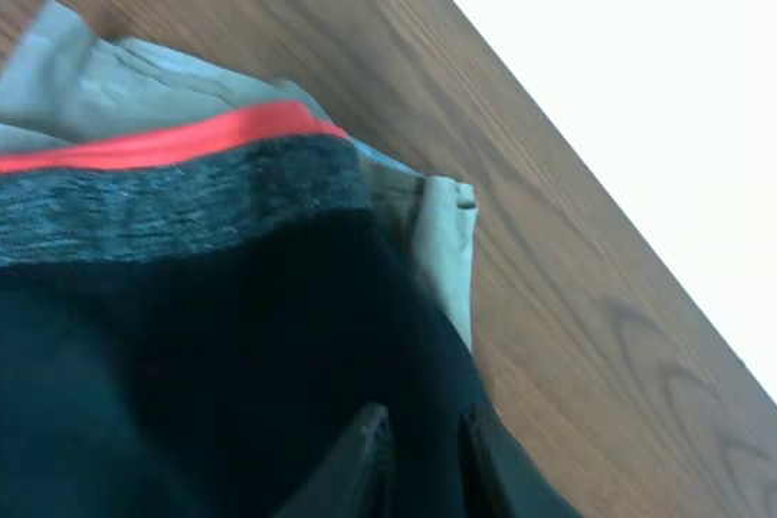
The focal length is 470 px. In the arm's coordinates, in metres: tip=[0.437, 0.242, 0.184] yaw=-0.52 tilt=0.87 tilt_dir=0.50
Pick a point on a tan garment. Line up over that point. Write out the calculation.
Tan garment: at (445, 236)
Where the gripper would land: (235, 393)
Error right in the image ≈ 0.094 m
Error up in the image ≈ 0.090 m
Image right, in the arm's axes = (cos(yaw), sin(yaw)) = (cos(-0.52), sin(-0.52)) = (0.868, -0.497)
Image up, in the arm's axes = (-sin(yaw), cos(yaw)) = (0.497, 0.868)
Move = error right × image right + error up × image up = 0.094 × (0.868, -0.497) + 0.090 × (0.497, 0.868) = (0.126, 0.031) m
Goal = tip + move = (0.437, 0.242) + (0.126, 0.031) = (0.563, 0.273) m
Length of the move = √(0.126² + 0.031²) = 0.130 m
Lined up before moving (within 0.02 m)? 0.130 ≥ 0.02, so no
